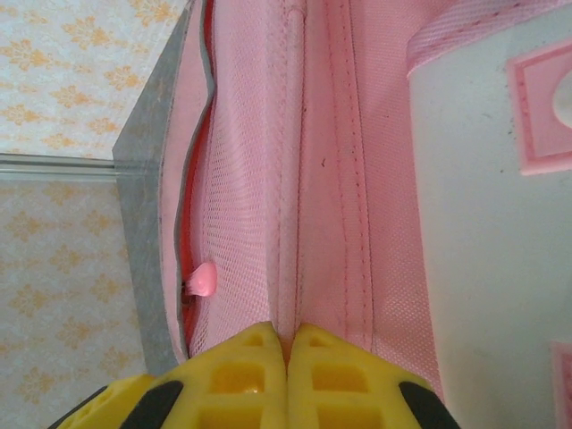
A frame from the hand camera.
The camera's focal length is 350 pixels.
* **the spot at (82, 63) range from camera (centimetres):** 50.4
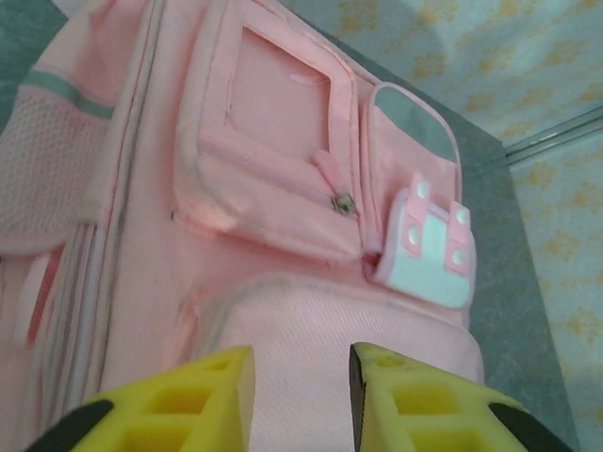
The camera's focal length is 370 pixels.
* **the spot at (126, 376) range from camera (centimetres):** 14.3
